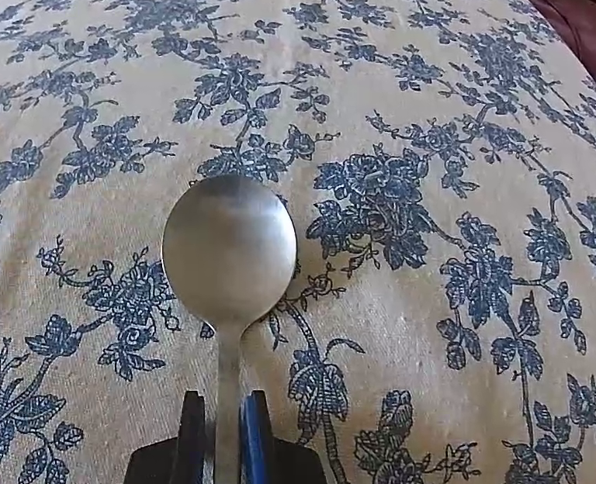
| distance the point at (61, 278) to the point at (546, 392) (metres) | 0.17 |
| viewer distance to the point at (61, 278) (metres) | 0.15 |
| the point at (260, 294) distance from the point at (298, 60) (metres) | 0.16 |
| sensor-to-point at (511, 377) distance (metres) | 0.14 |
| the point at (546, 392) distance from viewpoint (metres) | 0.14 |
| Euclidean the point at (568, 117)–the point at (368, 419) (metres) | 0.24 |
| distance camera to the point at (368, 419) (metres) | 0.13 |
